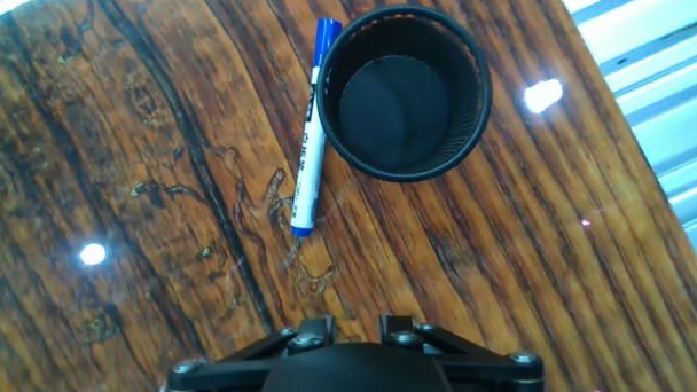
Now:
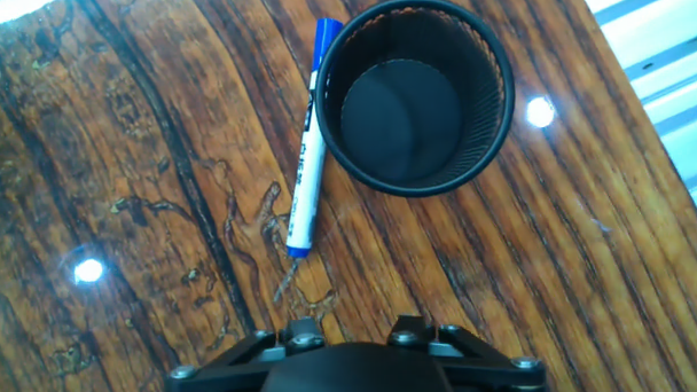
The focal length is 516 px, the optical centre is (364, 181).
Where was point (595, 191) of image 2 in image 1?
[571, 177]
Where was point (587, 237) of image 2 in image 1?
[563, 218]
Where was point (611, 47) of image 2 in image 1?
[587, 46]
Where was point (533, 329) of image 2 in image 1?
[514, 300]
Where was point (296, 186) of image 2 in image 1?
[299, 171]
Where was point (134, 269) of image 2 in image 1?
[153, 248]
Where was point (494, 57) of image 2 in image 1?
[475, 59]
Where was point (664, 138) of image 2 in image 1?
[635, 128]
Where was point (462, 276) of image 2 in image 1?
[450, 253]
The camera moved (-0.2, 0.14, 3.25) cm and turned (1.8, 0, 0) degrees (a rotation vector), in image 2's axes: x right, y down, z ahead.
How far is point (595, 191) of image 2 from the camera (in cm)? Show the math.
Same point in image 1: (571, 177)
Lens distortion: small
Without the rotation = (571, 177) rotated by (-1.8, 0, 0) degrees = (571, 193)
Disparity in x = 571 - 595 = -24 px
Pixels from centre = 571 - 364 = 207 px
Depth = (focal length * move right - pixels from centre * move ahead) / disparity = (516 * (-0.2) - 207 * 3.25) / (-24) = (-103.2 - 672.75) / (-24) = -775.95 / (-24) = 32.3 cm
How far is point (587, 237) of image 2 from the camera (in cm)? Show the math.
Same point in image 1: (563, 218)
Lens distortion: small
Without the rotation = (563, 218) rotated by (-1.8, 0, 0) degrees = (564, 234)
Disparity in x = 564 - 587 = -23 px
Pixels from centre = 564 - 364 = 200 px
Depth = (focal length * move right - pixels from centre * move ahead) / disparity = (516 * (-0.2) - 200 * 3.25) / (-23) = (-103.2 - 650) / (-23) = -753.2 / (-23) = 32.7 cm
